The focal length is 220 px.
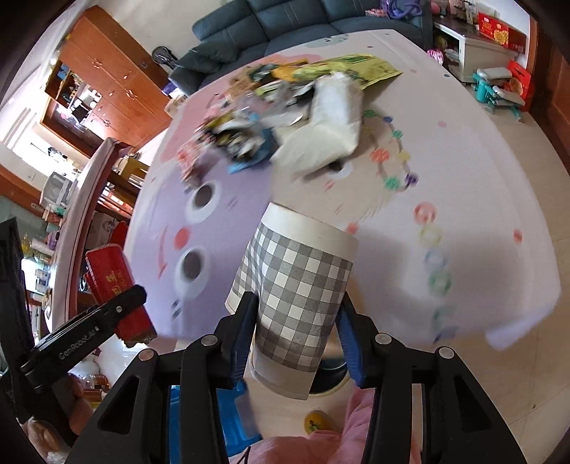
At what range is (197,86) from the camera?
1360 millimetres

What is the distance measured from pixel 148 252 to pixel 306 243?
0.32 m

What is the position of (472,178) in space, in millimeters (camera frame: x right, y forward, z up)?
(174, 150, 64)

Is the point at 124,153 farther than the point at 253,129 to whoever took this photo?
Yes

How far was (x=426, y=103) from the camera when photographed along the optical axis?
19.6 centimetres

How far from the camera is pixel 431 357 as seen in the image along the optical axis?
66 millimetres

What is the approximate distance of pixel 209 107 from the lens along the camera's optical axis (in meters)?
0.41

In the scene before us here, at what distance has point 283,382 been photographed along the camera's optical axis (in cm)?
9.7

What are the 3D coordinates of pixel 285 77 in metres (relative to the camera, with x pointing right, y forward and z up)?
(-0.010, 0.253, 0.246)

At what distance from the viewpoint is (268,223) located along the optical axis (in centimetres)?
10.8

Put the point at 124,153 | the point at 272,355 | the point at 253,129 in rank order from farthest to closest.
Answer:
the point at 124,153, the point at 253,129, the point at 272,355

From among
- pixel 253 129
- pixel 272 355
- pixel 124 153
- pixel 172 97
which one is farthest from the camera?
pixel 172 97

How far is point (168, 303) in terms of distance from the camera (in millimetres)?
248

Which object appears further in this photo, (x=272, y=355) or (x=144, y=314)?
(x=144, y=314)

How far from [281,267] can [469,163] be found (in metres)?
0.21

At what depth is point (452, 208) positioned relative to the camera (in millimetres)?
153

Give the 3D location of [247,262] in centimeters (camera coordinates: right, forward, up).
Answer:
(-2.7, 12.8, -1.0)

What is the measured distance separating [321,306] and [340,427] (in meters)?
0.94

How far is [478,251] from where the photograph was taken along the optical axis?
0.433 ft

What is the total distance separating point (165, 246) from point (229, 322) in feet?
0.83

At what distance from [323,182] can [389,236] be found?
0.279 ft

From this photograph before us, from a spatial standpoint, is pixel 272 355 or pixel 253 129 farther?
pixel 253 129

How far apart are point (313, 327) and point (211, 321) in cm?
15.8
